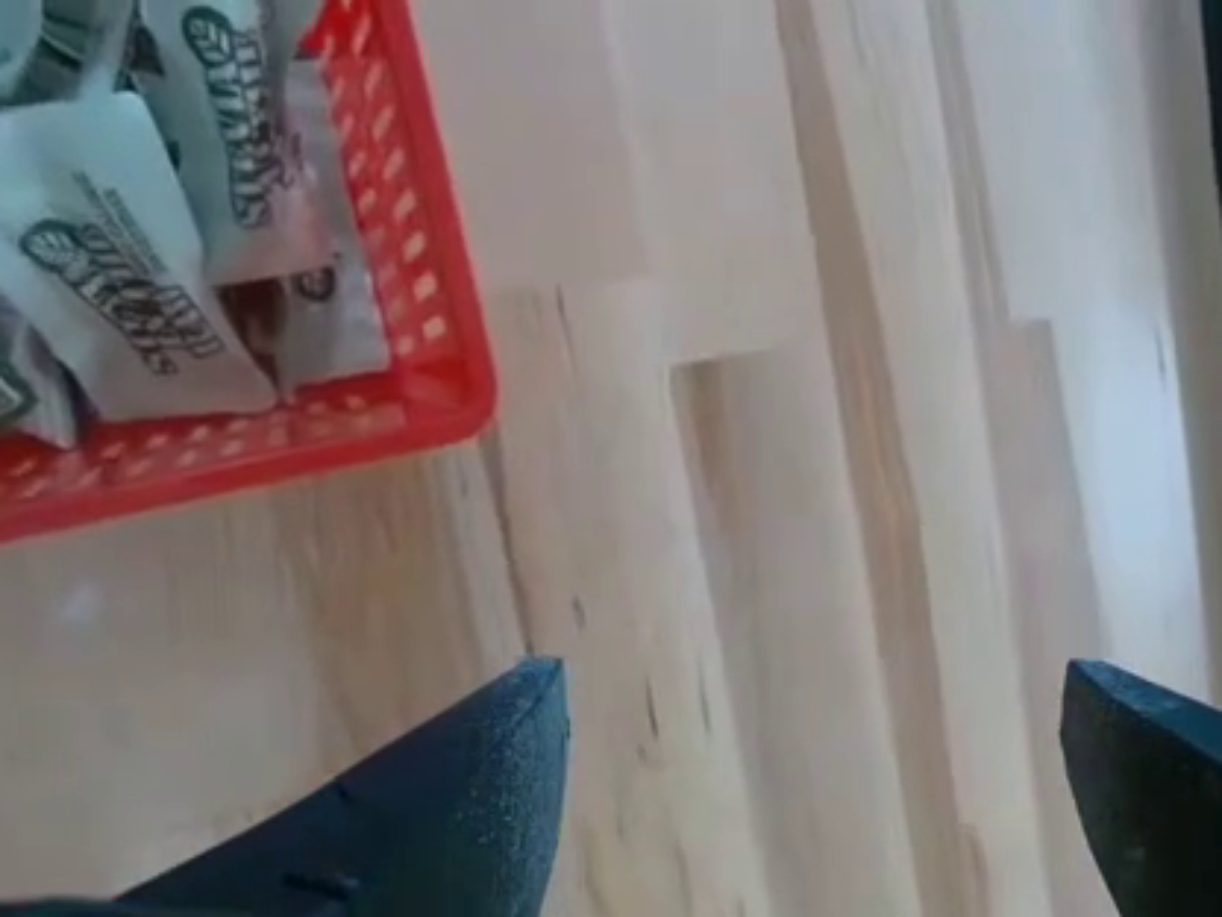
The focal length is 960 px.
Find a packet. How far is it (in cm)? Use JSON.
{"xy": [80, 239], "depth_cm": 15.0}
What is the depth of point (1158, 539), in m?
0.29
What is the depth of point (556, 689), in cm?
10.2
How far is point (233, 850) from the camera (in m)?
0.07
